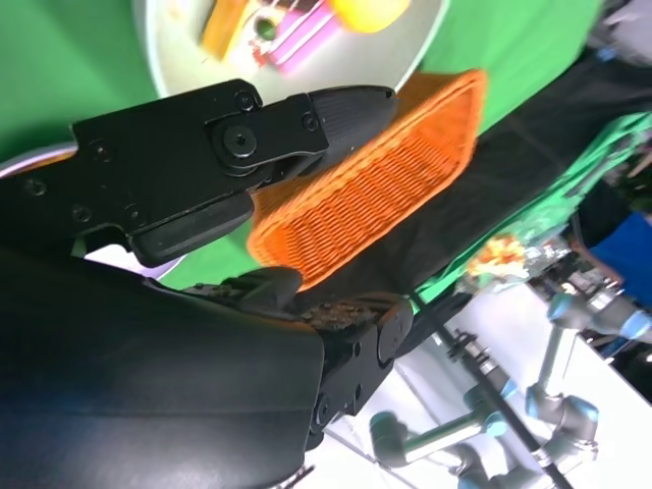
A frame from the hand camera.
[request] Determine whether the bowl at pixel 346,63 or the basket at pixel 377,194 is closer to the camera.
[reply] The bowl is the nearer one.
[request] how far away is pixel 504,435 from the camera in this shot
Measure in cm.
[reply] It's 142 cm away.
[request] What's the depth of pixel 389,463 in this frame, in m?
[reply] It's roughly 1.28 m from the lens.
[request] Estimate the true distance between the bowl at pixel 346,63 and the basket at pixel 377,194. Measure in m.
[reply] 0.21 m
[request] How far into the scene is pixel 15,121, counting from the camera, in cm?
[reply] I'd estimate 24 cm.
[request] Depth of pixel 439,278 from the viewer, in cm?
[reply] Approximately 94 cm.
